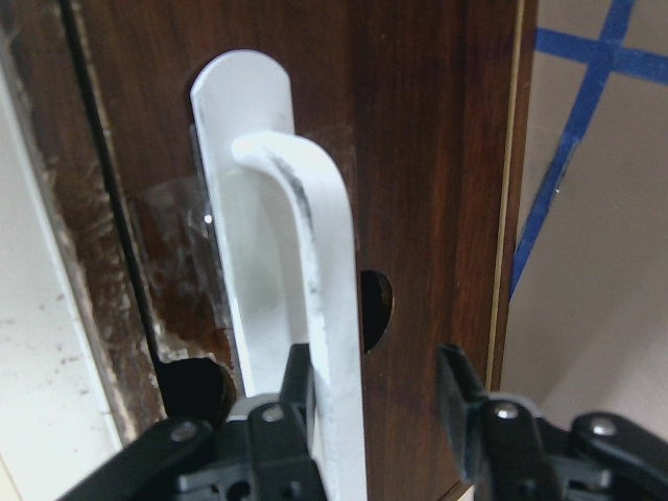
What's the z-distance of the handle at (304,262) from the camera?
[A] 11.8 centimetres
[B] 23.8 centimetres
A
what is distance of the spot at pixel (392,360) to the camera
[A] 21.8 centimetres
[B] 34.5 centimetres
A
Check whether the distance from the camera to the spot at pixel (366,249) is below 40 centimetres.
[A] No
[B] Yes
B
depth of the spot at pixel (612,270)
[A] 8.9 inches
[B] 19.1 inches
A
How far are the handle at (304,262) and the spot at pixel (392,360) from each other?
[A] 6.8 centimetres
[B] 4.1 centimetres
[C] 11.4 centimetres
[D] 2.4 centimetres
C
